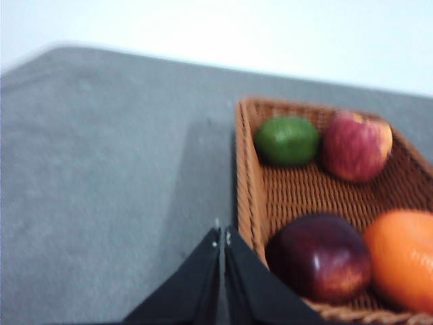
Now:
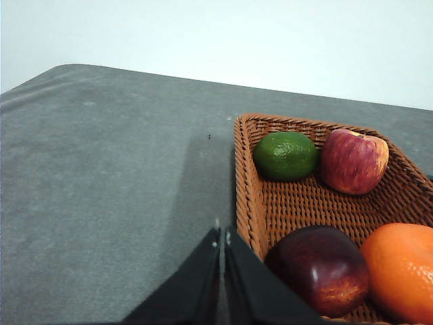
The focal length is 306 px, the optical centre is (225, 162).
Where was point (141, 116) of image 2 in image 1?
[139, 100]
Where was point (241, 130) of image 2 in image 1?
[241, 114]
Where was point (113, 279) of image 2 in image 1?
[112, 265]
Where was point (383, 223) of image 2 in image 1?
[386, 211]
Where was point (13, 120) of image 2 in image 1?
[9, 103]
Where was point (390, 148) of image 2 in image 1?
[394, 135]
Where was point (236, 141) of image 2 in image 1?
[237, 126]
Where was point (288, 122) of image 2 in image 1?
[290, 106]
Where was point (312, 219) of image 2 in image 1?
[313, 207]
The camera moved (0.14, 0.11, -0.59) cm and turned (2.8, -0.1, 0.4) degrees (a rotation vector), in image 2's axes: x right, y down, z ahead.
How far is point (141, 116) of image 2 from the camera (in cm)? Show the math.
In image 1: (139, 100)
Lens distortion: small
Corrected for the turn = (139, 100) rotated by (-2.8, 0.1, -0.4) degrees = (140, 116)
Disparity in x = 140 − 141 = -1 px, too small to triangulate
Depth by eye ≈ 50.7 cm
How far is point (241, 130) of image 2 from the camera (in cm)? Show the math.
In image 1: (241, 114)
Lens distortion: small
Corrected for the turn = (241, 114) rotated by (-2.8, 0.1, -0.4) degrees = (241, 129)
Disparity in y = 129 − 130 = -1 px, too small to triangulate
Depth by eye ≈ 36.0 cm
